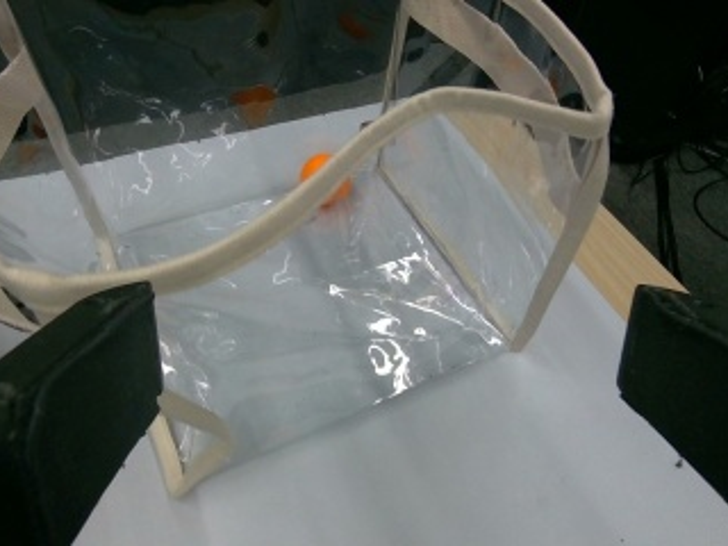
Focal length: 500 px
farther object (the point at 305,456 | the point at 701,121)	The point at 701,121
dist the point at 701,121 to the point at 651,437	152 cm
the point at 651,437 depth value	33 cm
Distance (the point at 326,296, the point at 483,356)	12 cm
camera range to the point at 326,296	36 cm
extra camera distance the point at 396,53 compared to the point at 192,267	23 cm
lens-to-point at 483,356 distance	35 cm
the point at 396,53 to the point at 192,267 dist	29 cm
